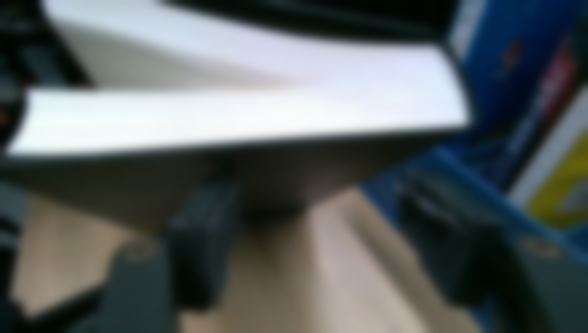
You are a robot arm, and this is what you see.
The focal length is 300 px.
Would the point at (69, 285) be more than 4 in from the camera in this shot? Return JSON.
{"estimate": true}
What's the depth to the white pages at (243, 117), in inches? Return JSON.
{"estimate_in": 4.2}
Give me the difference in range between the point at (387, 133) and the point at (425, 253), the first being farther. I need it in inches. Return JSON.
{"estimate_in": 1.1}
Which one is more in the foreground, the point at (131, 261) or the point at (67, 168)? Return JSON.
{"estimate": "point at (131, 261)"}
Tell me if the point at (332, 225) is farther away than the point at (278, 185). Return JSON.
{"estimate": true}
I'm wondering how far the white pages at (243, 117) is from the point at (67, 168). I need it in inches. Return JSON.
{"estimate_in": 2.2}
